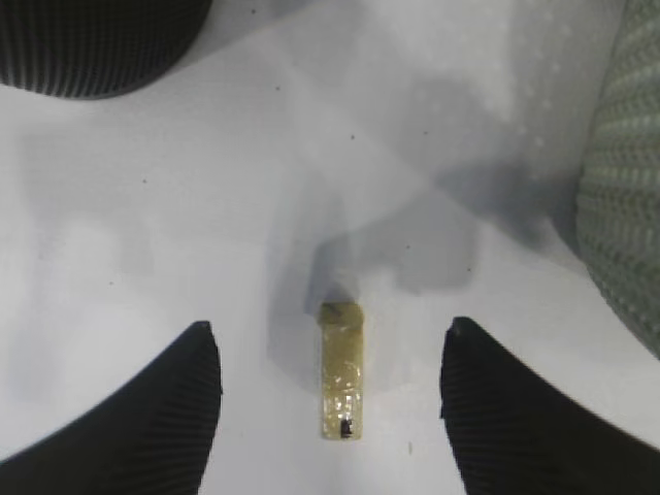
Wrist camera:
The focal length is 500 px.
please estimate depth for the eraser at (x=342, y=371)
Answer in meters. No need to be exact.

0.14 m

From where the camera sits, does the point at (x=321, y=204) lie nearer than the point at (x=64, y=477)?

no

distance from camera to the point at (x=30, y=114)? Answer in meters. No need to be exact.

0.15 m

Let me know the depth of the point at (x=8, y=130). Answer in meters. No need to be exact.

0.15 m

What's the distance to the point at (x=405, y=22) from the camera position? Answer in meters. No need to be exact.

0.14 m

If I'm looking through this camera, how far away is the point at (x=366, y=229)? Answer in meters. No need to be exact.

0.15 m

